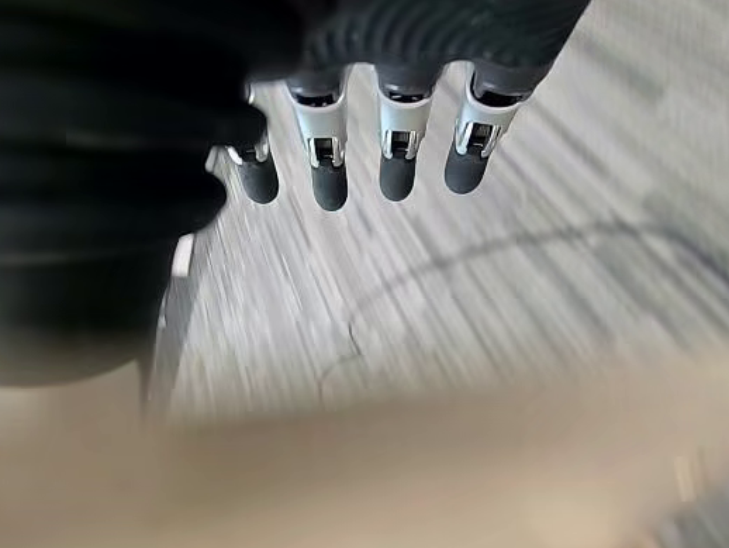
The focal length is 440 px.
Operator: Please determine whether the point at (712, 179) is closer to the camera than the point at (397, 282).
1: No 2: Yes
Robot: 2
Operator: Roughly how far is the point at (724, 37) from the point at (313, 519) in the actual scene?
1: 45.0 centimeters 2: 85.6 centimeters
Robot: 2
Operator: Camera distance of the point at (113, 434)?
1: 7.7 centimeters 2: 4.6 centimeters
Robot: 1
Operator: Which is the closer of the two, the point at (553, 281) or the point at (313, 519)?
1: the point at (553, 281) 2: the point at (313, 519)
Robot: 2
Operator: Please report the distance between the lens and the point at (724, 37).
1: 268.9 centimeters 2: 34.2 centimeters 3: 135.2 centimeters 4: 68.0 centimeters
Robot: 4
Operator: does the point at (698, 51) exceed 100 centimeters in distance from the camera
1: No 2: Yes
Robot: 1
